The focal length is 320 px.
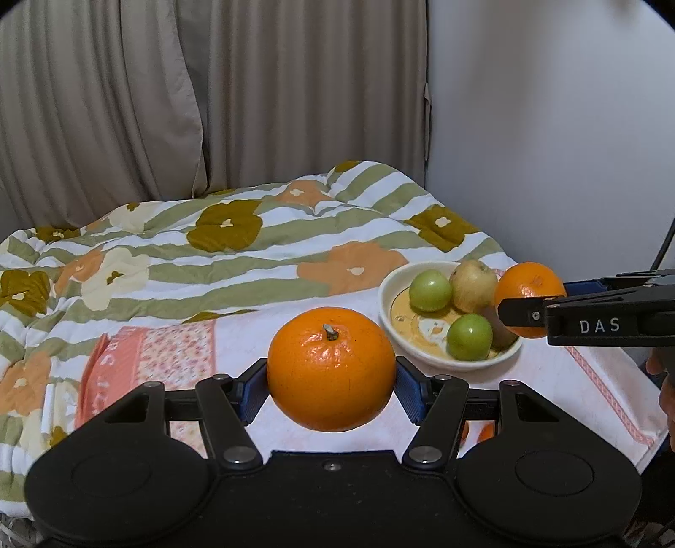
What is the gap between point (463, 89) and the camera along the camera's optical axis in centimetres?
98.2

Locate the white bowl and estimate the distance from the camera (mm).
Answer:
[384,311], 378 mm

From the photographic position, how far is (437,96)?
1144 mm

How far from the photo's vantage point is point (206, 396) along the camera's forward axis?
9.0 cm

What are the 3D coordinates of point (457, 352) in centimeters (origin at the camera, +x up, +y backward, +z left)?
(-6.5, -32.0, -13.7)

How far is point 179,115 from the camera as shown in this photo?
35.22 inches

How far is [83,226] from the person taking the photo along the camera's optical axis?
43.76 inches

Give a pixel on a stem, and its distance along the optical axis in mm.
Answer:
[330,332], 123 mm

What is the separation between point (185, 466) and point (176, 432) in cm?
27.1

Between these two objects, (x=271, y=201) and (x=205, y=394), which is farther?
(x=271, y=201)

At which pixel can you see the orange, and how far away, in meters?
(530,281), 0.182 meters

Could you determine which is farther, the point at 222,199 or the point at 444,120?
the point at 444,120

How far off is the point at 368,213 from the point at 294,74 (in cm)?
71.0

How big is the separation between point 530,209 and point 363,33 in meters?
0.993

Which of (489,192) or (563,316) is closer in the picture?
(563,316)

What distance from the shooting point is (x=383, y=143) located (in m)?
1.360

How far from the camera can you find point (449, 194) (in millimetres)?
1312

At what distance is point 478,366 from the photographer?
297mm

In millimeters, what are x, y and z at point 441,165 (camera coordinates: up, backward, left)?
(586, -1297, -506)

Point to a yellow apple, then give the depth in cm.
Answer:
(472,284), 36.8 cm

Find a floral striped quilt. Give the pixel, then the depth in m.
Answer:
(220,252), 0.876 m

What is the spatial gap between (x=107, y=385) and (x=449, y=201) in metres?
1.408
